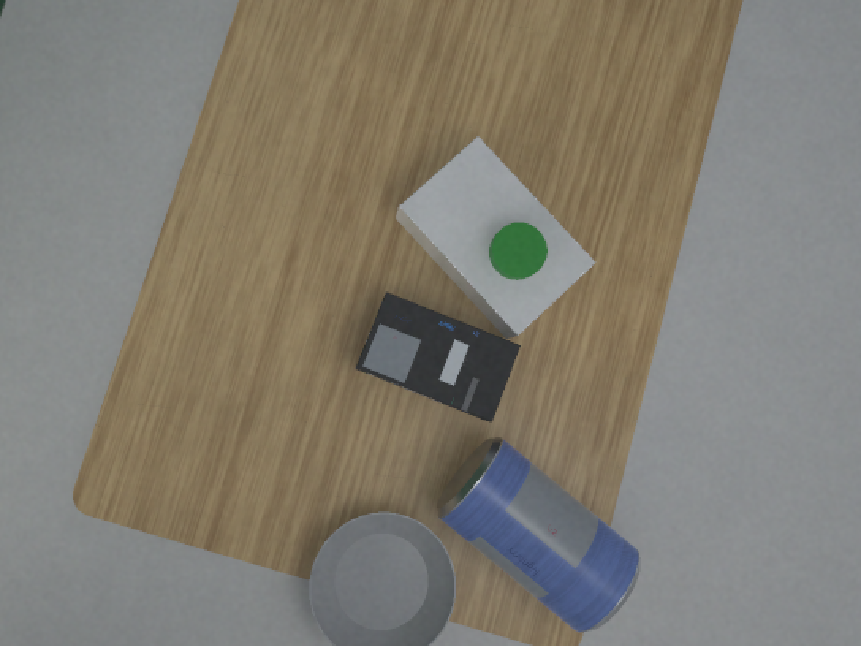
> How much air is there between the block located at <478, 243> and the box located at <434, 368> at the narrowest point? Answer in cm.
0.4
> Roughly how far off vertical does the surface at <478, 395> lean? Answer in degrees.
90
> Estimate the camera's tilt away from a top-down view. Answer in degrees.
7
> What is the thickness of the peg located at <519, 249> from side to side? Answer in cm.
3.7
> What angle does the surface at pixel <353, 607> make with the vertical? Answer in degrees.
89
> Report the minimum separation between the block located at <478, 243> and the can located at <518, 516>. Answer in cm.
6.7
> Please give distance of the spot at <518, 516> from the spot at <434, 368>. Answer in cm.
10.9
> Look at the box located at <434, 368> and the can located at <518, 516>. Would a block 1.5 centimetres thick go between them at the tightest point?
No
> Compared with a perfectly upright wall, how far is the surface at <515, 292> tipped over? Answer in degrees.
90
